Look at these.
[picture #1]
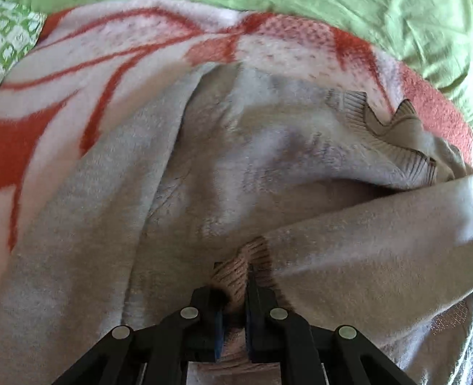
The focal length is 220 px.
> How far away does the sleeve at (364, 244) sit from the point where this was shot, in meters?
Estimated at 0.107 metres.
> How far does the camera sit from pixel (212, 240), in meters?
0.118 metres or so.
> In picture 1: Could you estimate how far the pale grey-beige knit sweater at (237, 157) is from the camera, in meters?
0.129 metres from the camera.
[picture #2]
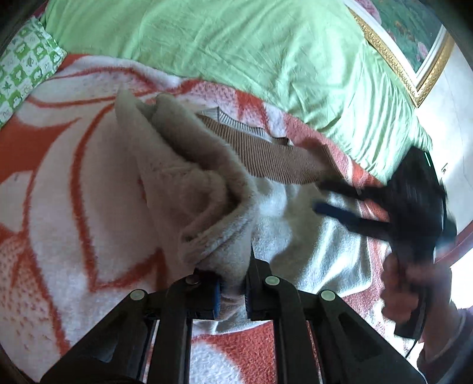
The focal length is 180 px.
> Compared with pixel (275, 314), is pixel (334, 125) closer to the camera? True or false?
False
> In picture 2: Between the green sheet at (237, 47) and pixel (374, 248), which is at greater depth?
Probably pixel (374, 248).
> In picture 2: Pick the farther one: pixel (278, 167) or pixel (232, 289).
pixel (278, 167)
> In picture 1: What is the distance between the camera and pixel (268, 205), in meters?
I'd say 0.131 metres.
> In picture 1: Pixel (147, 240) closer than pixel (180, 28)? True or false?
True
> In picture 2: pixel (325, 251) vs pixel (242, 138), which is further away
It's pixel (242, 138).
